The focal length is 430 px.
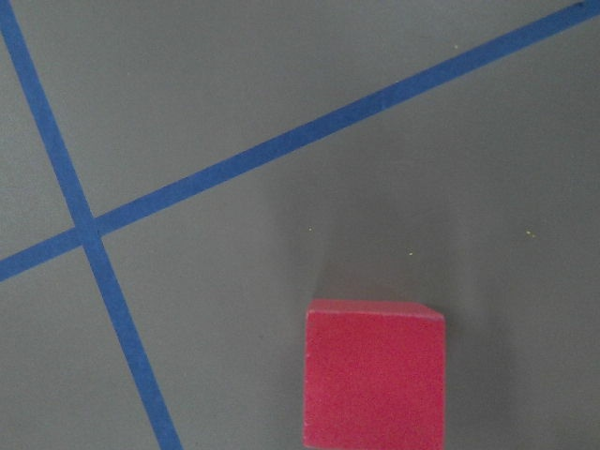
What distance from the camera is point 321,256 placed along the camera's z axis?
0.182 metres

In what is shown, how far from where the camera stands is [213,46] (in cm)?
18.7

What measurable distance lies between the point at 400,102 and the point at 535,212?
72mm

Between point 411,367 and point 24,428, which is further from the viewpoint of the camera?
point 24,428

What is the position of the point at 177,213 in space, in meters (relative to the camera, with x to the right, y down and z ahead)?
(-0.052, -0.006, 0.186)

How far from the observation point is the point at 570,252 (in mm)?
178

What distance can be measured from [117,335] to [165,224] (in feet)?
0.170

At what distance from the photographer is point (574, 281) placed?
0.584ft

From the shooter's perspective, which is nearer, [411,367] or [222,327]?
[411,367]

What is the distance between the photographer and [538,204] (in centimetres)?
18.0

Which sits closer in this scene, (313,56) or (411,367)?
(411,367)

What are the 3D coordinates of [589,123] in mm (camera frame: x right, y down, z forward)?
(120, -43, 180)

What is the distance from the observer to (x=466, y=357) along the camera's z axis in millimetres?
179

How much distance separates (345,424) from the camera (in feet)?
0.461

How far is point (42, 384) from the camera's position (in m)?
0.188

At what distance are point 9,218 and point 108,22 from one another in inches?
3.78

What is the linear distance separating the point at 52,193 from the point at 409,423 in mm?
170

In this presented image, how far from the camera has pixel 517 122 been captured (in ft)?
0.594

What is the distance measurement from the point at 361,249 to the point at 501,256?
0.057m

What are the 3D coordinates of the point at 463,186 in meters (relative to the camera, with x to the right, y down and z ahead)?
(0.068, -0.017, 0.181)

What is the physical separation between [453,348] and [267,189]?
0.101 meters
